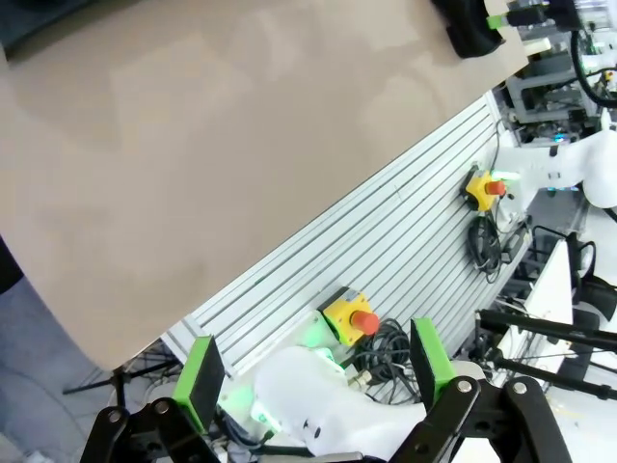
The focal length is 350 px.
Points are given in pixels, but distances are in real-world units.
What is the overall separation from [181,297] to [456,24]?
0.670 metres

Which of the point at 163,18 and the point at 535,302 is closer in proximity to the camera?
the point at 163,18

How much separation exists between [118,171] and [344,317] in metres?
0.433

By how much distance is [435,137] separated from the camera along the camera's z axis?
0.776m

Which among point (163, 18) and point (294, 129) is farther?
point (294, 129)

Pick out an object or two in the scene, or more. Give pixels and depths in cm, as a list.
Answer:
- slatted aluminium rail [386,242]: 71.7 cm

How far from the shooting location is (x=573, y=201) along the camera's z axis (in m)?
2.789

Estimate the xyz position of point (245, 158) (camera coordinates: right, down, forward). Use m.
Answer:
(-0.078, -0.092, 0.402)

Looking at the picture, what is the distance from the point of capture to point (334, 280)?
65.4cm

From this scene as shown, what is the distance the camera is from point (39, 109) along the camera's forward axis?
0.884 feet

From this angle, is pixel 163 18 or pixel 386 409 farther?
pixel 386 409

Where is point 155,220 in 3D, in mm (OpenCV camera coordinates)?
(-168, -18, 353)

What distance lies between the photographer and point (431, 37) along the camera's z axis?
0.562 metres

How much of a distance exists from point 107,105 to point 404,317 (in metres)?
0.705

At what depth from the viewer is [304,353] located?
586 millimetres

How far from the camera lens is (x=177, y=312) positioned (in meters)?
0.373

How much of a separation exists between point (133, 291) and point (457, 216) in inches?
29.92

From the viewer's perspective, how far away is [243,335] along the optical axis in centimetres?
56.7
